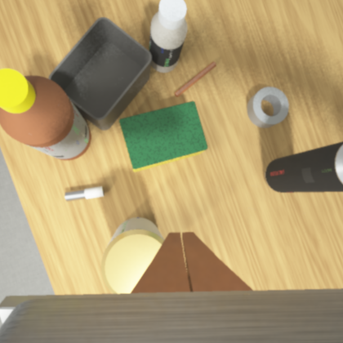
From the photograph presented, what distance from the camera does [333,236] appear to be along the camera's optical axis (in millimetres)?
368

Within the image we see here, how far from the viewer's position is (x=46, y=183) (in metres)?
0.313

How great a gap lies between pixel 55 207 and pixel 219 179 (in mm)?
238

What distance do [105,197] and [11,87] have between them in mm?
180

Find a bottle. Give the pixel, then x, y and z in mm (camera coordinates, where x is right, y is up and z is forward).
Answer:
(38, 114), at (-116, 49, 200)

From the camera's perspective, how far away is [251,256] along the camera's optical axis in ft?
1.133

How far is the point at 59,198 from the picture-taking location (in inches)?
12.33

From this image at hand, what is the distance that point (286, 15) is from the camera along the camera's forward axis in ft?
1.293

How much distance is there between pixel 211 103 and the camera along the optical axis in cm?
36.0

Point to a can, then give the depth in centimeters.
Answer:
(130, 254), 20.3 centimeters

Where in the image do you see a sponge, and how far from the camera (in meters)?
[163,135], 0.302 meters

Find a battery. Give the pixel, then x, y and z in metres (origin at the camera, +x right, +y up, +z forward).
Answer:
[84,194], at (-0.118, -0.031, 0.305)

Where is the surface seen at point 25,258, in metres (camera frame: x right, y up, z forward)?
(-0.615, -0.368, 0.926)

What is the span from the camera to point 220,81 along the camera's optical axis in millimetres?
366

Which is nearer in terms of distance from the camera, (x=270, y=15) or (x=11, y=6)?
(x=11, y=6)

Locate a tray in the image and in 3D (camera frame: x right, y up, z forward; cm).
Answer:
[103, 72], at (-9.9, 13.9, 33.7)

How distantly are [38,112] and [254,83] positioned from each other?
31.1 cm

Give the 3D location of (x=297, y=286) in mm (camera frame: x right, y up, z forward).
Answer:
(192, -177, 351)

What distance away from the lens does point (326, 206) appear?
372 mm

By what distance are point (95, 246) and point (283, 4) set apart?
47.2cm
